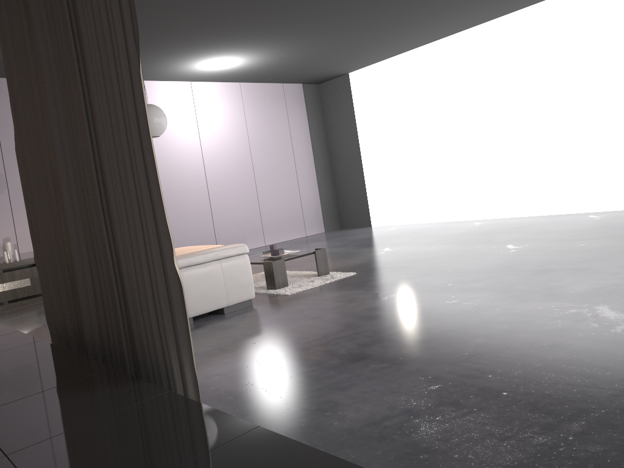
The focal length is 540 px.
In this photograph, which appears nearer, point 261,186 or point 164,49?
point 164,49

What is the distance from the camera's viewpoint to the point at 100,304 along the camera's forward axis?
267 centimetres

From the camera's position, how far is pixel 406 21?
7.51 m

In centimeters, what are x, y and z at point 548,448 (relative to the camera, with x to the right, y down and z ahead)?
(73, 74, 166)

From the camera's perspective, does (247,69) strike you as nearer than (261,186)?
Yes

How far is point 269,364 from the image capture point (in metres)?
2.91

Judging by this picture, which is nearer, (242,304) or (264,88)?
(242,304)

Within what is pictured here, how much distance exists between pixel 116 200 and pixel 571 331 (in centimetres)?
227

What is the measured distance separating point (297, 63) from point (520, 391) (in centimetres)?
759

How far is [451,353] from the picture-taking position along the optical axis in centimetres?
265

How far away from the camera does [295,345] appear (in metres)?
3.18

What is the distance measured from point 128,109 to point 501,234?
5.50 m

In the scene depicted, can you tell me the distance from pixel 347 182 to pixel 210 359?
26.0ft

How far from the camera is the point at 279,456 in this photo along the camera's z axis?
4.10 feet

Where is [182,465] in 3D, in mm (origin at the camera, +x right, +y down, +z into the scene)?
(-306, 610, 1277)

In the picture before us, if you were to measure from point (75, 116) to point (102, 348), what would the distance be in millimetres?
1159

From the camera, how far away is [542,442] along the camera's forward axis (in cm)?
170

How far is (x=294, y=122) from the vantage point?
10.5 m

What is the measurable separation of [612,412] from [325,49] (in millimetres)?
7256

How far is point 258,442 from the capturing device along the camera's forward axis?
52.6 inches

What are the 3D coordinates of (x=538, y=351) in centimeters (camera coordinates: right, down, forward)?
(105, 66, 249)

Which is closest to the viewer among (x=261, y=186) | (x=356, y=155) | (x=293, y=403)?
(x=293, y=403)

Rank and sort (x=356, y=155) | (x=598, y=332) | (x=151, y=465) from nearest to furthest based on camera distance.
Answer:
1. (x=151, y=465)
2. (x=598, y=332)
3. (x=356, y=155)
